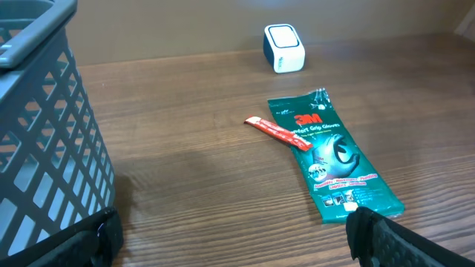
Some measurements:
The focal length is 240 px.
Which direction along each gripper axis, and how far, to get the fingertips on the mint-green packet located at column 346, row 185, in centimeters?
17.5 cm to the right; 17.3 cm down; 24.1 cm forward

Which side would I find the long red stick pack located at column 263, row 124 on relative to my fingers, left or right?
right

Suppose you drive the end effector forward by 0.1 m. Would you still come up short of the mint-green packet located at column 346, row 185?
yes

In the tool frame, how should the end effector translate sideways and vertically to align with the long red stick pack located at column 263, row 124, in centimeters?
4.9 cm to the right; 12.6 cm down

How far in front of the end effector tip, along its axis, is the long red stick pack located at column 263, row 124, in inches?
14.9 in

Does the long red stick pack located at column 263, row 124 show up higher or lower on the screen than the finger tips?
higher

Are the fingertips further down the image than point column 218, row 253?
no

